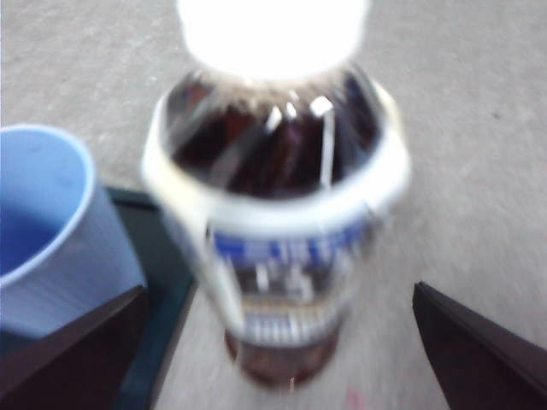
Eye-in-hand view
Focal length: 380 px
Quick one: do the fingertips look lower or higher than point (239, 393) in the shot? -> Higher.
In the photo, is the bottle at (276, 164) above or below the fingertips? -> Above.
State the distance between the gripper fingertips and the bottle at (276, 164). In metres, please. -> Approximately 0.064 metres.
